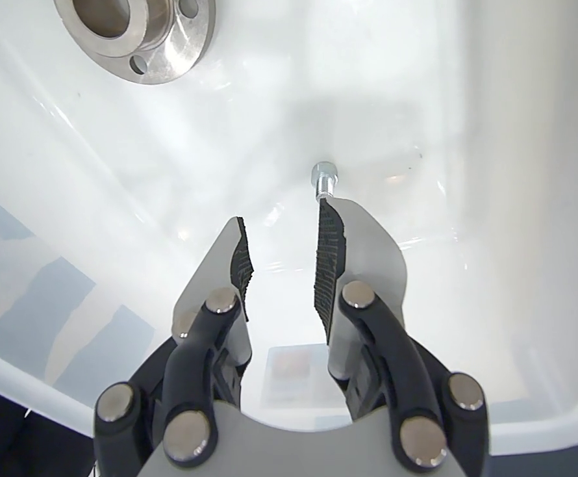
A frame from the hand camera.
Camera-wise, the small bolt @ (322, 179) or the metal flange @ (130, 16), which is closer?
metal flange
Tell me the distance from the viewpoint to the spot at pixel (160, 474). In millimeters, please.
56
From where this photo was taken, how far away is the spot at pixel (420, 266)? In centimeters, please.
18.1
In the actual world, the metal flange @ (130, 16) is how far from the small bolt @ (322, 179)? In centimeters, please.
9.1
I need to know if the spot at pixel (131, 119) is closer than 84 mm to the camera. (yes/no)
No.
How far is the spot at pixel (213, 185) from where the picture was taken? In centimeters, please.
16.2
